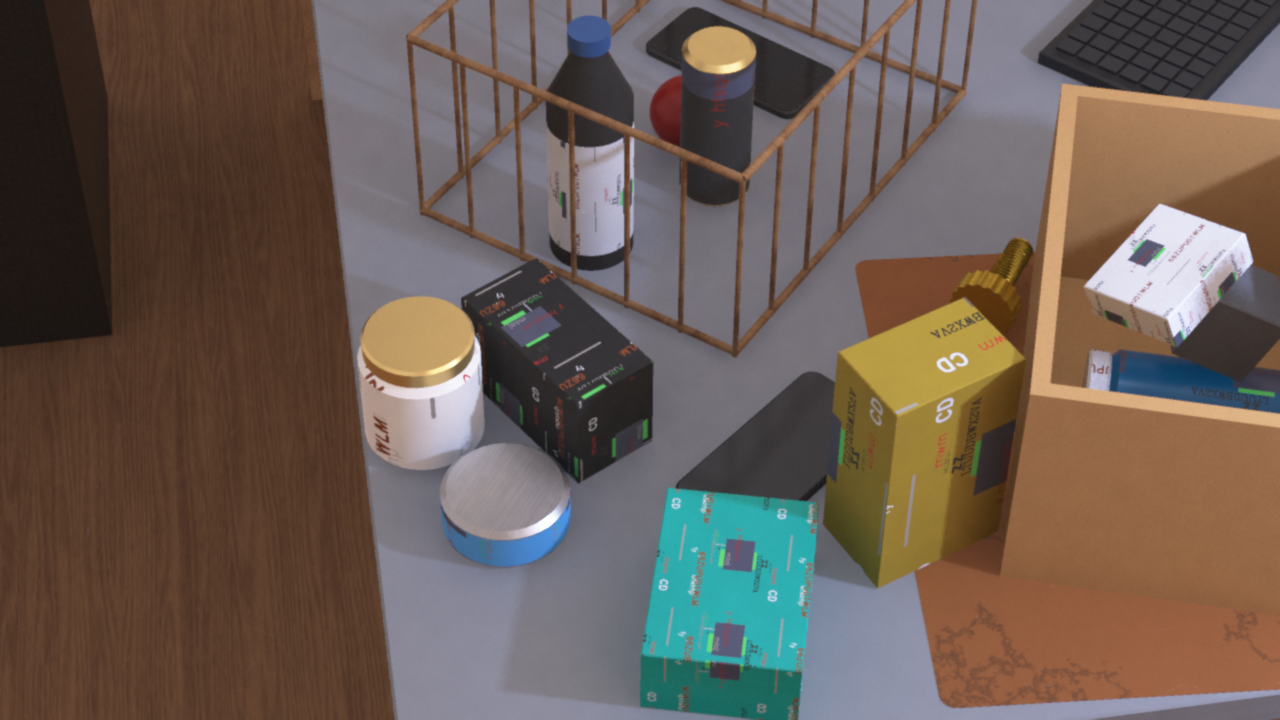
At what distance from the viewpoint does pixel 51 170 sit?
8.848ft

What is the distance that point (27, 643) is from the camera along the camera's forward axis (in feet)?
8.429

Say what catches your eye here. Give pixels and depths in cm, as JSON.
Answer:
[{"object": "box", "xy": [921, 440], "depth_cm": 153.0}]

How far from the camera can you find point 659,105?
74.36 inches

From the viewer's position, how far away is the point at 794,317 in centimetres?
179.1

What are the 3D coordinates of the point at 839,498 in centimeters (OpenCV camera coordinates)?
(12.9, 8.9, 161.4)

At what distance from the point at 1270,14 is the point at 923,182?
35.1 cm

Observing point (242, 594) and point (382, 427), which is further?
point (242, 594)

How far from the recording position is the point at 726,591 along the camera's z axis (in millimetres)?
1545

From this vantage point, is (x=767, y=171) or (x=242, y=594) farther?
(x=242, y=594)

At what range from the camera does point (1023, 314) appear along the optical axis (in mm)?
1794

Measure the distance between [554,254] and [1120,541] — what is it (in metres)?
0.486

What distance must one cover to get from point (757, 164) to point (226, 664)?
111.7cm

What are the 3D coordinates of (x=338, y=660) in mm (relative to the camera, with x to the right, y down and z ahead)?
(-308, 307, 2556)

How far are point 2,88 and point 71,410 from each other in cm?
39.1

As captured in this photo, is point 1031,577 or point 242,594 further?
point 242,594

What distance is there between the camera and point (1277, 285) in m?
1.646

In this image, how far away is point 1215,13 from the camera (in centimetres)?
201.6
